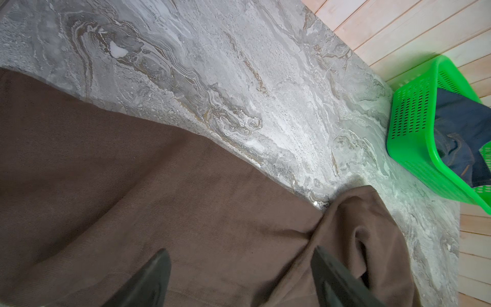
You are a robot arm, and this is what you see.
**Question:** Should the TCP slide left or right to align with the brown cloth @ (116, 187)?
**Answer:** left

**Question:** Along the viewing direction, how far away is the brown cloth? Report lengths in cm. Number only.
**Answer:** 20.4

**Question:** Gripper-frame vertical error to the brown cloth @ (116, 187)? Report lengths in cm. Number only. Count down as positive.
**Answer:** 3.2

